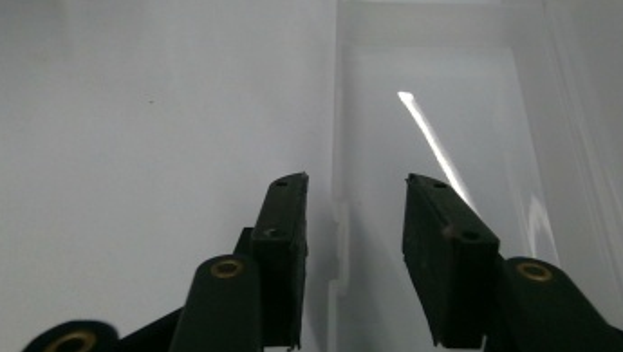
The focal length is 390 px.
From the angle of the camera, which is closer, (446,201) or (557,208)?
(446,201)

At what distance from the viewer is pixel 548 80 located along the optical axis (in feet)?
0.49

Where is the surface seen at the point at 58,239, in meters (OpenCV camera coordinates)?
(-0.083, 0.021, 0.130)

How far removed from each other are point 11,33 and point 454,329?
205mm

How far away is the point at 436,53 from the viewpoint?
15.7 centimetres

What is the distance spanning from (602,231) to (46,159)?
192 millimetres

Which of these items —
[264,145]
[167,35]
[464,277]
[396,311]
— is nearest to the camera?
[464,277]

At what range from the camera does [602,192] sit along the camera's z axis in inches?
5.08

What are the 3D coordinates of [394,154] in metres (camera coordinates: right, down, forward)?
(0.029, -0.008, 0.138)

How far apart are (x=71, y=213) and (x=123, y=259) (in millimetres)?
26

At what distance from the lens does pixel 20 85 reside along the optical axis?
0.16 meters

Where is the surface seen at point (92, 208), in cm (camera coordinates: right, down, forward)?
(-7.4, 1.1, 13.4)

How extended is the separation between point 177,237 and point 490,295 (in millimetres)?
96

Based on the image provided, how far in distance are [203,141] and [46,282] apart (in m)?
0.07

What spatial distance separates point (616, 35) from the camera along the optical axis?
157 millimetres

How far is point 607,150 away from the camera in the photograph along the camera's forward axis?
135mm

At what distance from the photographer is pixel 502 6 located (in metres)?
0.17

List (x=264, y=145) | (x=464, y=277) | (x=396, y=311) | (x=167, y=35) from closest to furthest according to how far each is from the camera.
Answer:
1. (x=464, y=277)
2. (x=396, y=311)
3. (x=264, y=145)
4. (x=167, y=35)

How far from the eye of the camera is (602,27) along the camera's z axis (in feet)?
0.52

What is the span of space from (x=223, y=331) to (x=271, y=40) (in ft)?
0.43

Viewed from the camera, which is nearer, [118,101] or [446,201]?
[446,201]

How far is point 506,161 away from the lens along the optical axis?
0.14 m

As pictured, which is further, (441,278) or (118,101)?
(118,101)
